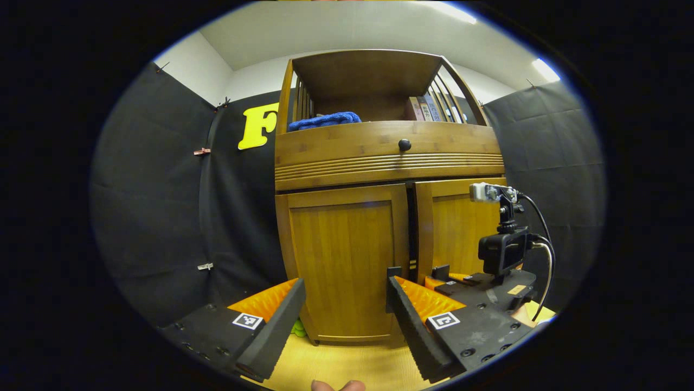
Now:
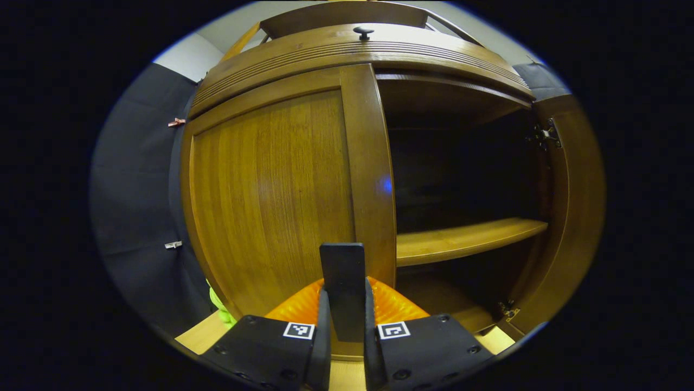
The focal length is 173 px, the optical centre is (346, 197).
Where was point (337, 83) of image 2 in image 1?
[389, 198]
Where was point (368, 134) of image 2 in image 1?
[402, 225]
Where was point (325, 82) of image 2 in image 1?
[383, 196]
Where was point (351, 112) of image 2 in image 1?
[396, 214]
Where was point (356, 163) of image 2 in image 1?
[397, 238]
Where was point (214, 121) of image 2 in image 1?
[310, 204]
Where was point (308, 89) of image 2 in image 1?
[375, 199]
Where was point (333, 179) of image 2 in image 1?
[387, 244]
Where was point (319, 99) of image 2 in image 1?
[381, 206]
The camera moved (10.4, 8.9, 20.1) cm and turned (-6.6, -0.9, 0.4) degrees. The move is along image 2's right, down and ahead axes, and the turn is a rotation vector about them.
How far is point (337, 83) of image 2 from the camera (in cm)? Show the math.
Match in image 1: (389, 198)
Lens distortion: too large to triangulate
Depth by eye ~ 13.9 cm
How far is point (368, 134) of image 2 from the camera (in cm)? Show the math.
Match in image 1: (402, 225)
Lens distortion: too large to triangulate
Depth by eye ~ 14.4 cm
